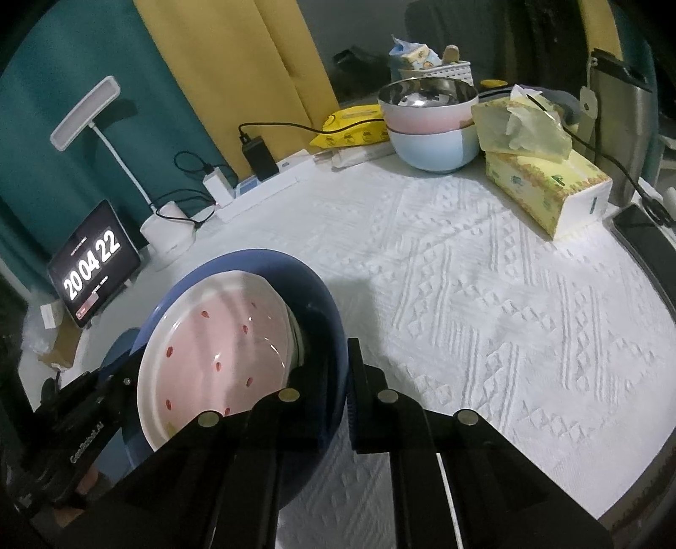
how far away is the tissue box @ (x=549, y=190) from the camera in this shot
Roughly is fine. 15 cm
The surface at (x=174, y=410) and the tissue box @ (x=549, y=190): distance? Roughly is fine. 32 cm
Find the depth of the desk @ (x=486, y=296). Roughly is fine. 17 cm
